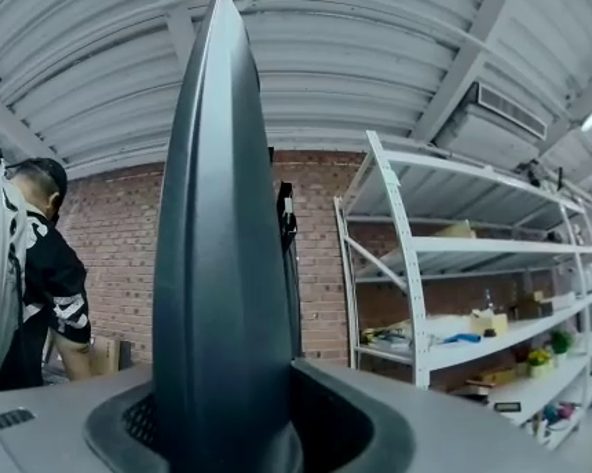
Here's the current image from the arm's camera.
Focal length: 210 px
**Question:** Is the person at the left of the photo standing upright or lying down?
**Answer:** Standing upright

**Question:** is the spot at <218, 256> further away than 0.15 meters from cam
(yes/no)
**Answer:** No.

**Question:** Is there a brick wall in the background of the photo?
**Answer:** Yes, a brick wall is visible in the background.

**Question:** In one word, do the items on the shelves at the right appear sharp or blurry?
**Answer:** Blurry

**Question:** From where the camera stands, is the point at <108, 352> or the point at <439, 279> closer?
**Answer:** point at <108, 352>

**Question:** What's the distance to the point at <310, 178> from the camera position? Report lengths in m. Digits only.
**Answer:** 1.62

